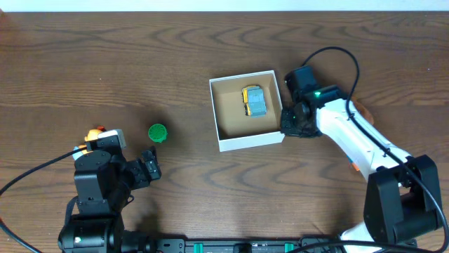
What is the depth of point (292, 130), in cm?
78.4
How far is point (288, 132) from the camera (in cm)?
78.3
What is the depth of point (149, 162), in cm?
63.9
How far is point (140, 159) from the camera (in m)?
0.62
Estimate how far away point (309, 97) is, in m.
0.61
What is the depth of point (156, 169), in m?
0.65
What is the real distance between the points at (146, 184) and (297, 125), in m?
0.36
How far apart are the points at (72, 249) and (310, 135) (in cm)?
55.7
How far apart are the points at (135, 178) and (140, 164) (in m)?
0.04
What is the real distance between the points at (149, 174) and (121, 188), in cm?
8.3
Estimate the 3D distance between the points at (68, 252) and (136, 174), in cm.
19.4
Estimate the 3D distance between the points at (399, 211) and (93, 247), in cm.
43.8
